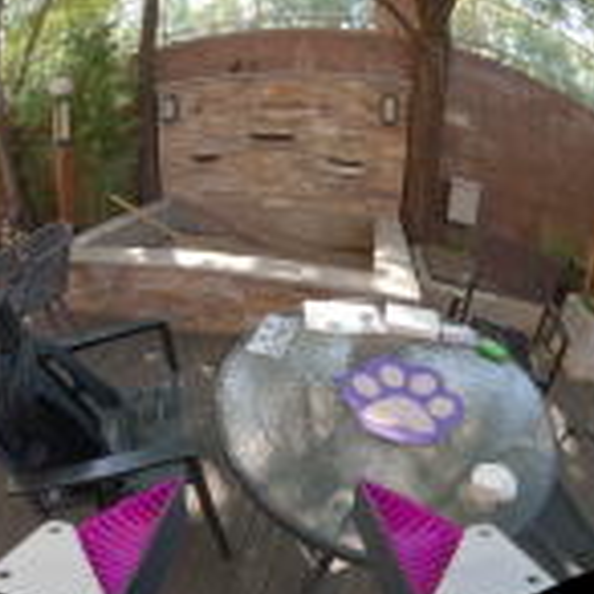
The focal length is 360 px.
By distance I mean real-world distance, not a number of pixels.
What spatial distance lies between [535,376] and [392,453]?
3.796ft

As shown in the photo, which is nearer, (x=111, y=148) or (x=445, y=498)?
(x=445, y=498)

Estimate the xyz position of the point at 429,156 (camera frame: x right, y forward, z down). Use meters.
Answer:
(1.258, 3.036, -1.369)

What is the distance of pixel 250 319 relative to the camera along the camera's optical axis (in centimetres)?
209.8

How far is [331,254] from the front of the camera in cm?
354.9

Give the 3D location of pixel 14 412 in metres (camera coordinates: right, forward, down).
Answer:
(-0.589, 0.537, 0.218)

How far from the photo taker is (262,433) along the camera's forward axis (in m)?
0.605

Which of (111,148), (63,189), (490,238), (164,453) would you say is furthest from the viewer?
(111,148)

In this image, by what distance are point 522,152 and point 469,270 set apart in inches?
68.14

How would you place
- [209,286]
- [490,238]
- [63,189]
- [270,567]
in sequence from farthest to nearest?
[63,189], [209,286], [490,238], [270,567]

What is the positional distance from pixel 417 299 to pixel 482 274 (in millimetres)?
398

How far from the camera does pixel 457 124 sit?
3126mm

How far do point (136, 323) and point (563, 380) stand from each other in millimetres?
2748

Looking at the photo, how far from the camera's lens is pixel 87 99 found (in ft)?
9.017

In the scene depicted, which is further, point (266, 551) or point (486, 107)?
point (486, 107)

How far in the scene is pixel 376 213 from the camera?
3497mm

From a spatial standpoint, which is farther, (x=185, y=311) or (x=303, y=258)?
(x=303, y=258)

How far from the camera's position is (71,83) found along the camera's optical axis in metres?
2.456

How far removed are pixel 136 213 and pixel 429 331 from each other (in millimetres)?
3019

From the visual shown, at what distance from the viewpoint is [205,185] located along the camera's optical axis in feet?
12.265

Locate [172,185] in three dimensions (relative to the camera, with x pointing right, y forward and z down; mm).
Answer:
(-1388, 3806, -1335)

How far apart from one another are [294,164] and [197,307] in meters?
2.030

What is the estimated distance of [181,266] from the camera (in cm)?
203.6
